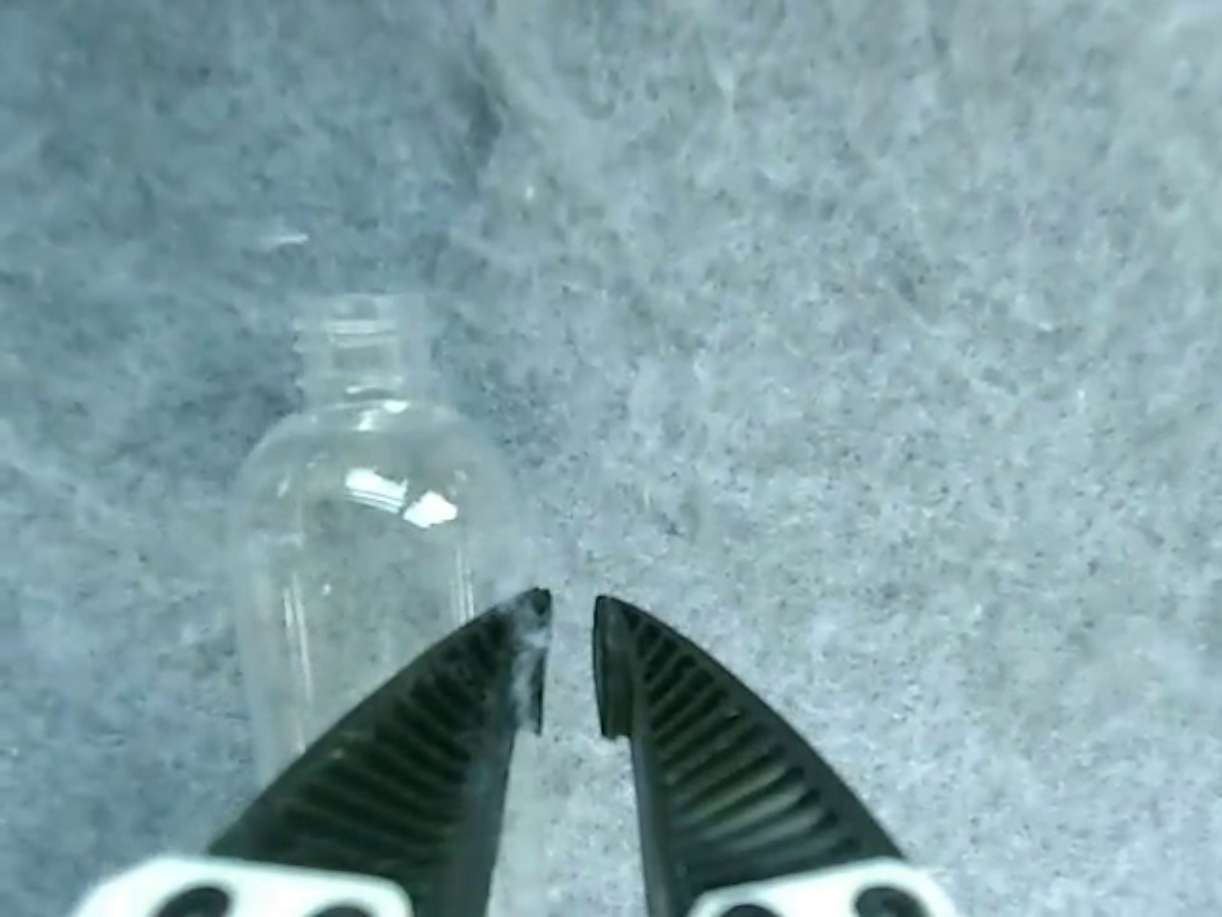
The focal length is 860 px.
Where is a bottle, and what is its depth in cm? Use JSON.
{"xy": [375, 520], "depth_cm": 14.0}
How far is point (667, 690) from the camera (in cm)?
10.6
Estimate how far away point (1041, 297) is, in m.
0.156
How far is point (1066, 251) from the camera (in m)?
0.155
